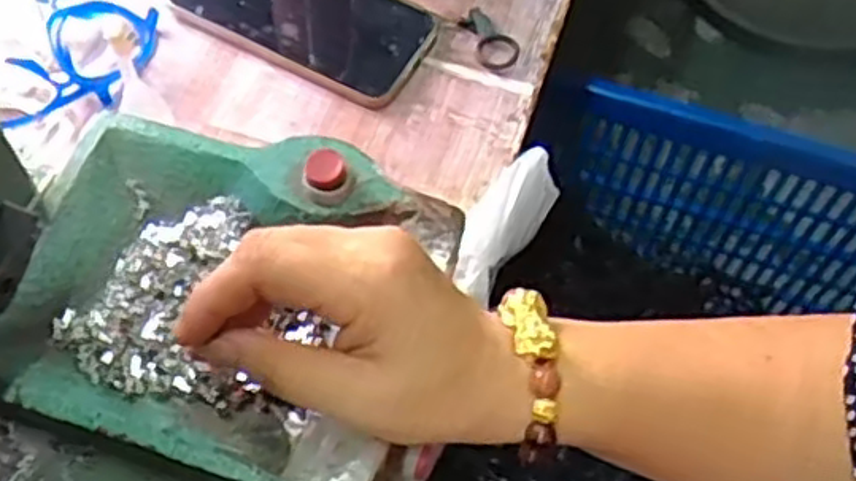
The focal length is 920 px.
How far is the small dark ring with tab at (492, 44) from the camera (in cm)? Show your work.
Edges: (460, 18), (513, 65)
True size ~ 4.3 cm
Size in pixels = sqrt((513 - 460)**2 + (65 - 18)**2) = 71 px
Depth = focal length * true size / size in pixels = 920 * 4.3 / 71 = 55.7 cm
